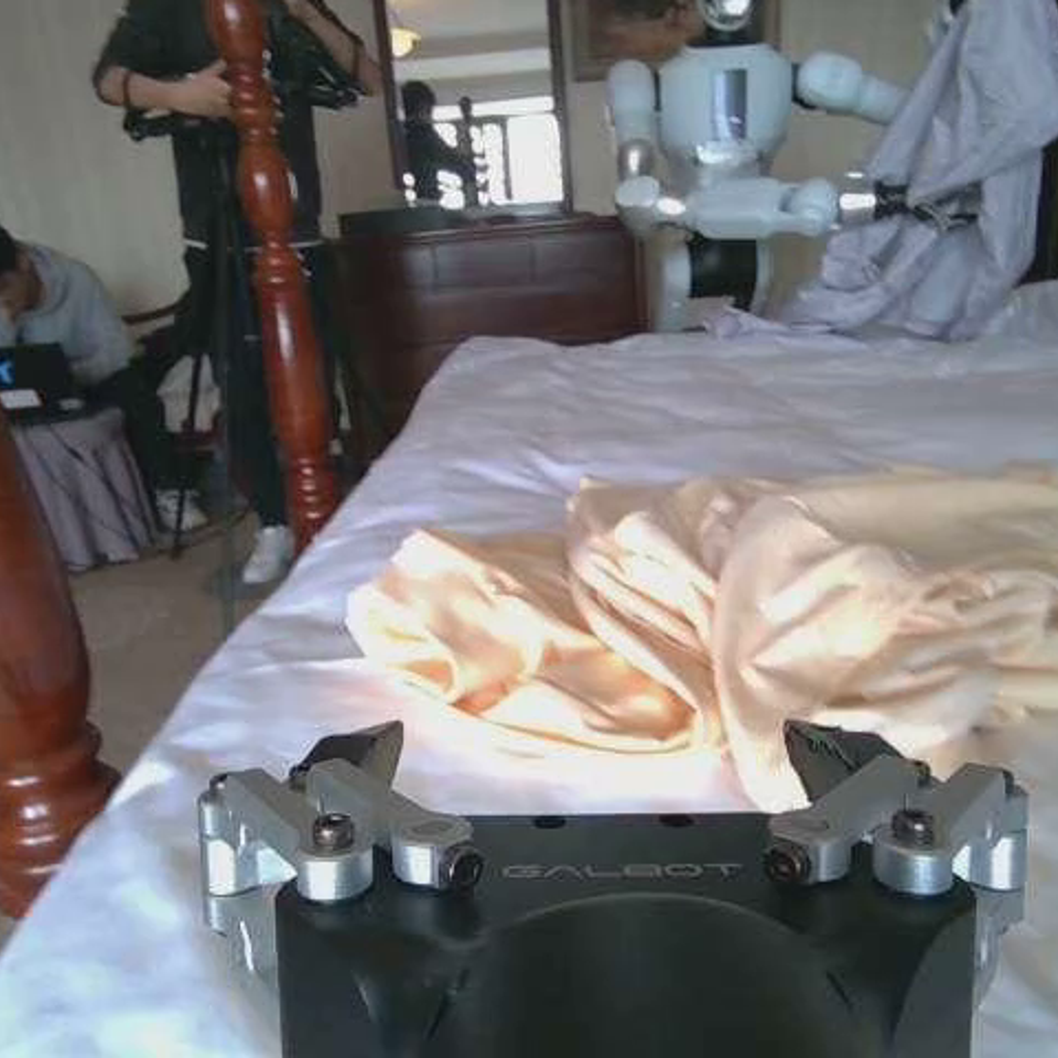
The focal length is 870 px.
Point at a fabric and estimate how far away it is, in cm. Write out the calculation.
Location: (992, 98)
Opposite edges: (882, 141), (1034, 231)
Span in pixels = √((1034 - 882)² + (231 - 141)²) = 177 px
Physical span ≈ 29.4 cm
Depth = focal length · physical span / span in pixels = 870 · 29.4 / 177 = 144.5 cm
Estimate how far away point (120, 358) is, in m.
2.90
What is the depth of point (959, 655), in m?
0.38
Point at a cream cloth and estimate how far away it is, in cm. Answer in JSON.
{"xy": [920, 607], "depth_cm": 39.8}
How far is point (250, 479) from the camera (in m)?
2.46
